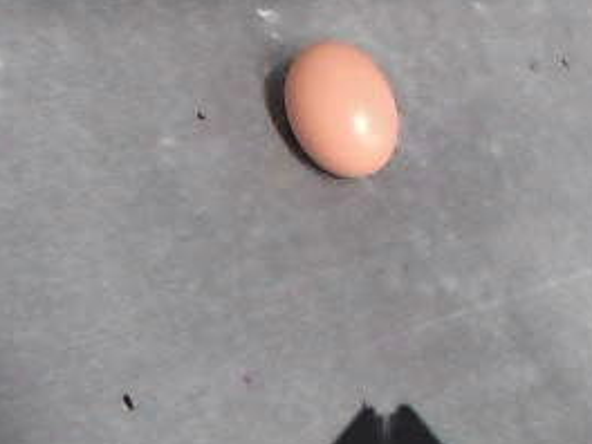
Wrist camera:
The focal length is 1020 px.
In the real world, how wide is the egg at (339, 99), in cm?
roughly 4.5 centimeters
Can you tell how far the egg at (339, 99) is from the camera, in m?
roughly 0.408 meters
